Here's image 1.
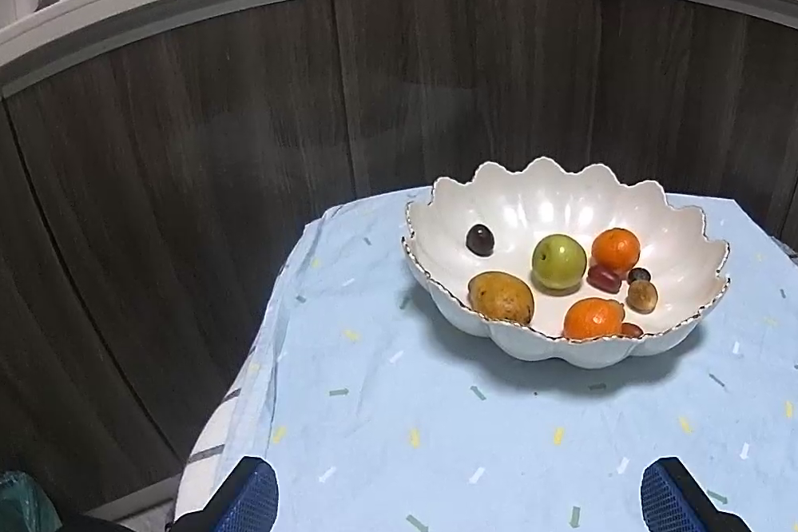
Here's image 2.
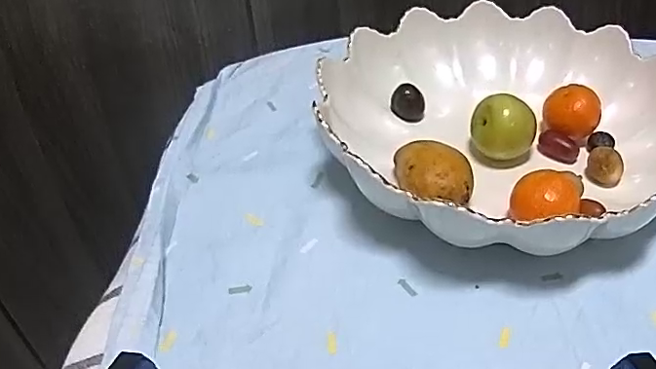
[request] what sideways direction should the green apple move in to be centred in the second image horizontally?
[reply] Left
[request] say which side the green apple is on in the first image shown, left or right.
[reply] Right
